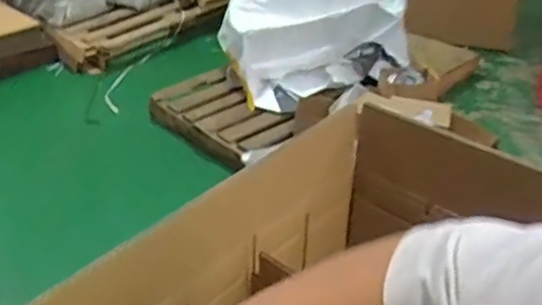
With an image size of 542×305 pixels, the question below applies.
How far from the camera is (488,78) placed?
2582 millimetres

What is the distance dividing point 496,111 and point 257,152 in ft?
3.14

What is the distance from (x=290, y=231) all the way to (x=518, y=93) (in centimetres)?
211.9

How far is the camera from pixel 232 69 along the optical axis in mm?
2429

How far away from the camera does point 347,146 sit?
0.66 metres

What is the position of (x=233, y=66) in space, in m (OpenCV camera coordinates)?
(-0.155, -0.351, 2.439)

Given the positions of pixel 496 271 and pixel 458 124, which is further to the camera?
pixel 458 124

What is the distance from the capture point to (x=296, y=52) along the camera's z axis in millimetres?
2395

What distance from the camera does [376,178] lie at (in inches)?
26.89

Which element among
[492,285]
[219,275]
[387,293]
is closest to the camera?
[492,285]

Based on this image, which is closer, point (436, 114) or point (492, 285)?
point (492, 285)

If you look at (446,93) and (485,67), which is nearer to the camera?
(446,93)

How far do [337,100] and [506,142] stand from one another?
602 millimetres

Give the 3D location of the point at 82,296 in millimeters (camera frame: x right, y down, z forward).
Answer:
(-144, 110, 452)

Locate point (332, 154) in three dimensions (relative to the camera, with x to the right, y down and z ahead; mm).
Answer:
(64, 2, 659)

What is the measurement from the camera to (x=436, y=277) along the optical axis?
0.964ft

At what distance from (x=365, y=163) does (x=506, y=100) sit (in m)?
1.96

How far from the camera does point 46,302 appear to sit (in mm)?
432

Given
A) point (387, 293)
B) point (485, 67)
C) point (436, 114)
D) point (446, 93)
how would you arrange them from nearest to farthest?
point (387, 293) → point (436, 114) → point (446, 93) → point (485, 67)

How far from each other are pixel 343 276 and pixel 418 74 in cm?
195.3

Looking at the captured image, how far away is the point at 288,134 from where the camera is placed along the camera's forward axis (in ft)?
7.01

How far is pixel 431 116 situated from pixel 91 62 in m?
1.68

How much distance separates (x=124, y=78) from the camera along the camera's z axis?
263.2 cm
